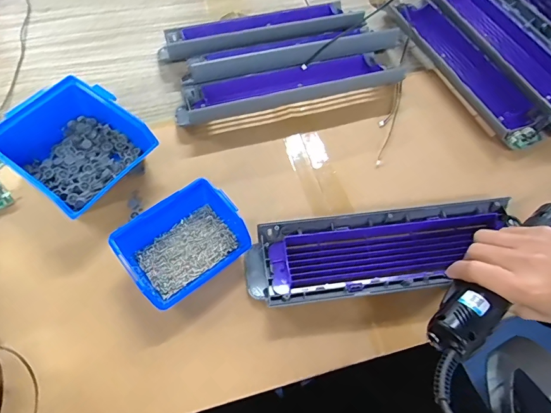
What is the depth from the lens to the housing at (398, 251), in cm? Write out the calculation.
Edges: (244, 255), (518, 224)
Actual span across the view ≈ 27.8 cm
Span in pixels = √((518 − 244)² + (255 − 224)²) = 276 px
Focal length ≈ 380 px
Distance = focal length × actual span / span in pixels = 380 × 27.8 / 276 = 38.3 cm
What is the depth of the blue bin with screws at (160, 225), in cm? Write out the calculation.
Edges: (131, 279), (237, 207)
Actual span across the view ≈ 12.3 cm
Span in pixels = √((237 − 131)² + (279 − 207)²) = 128 px
Distance = focal length × actual span / span in pixels = 380 × 12.3 / 128 = 36.5 cm
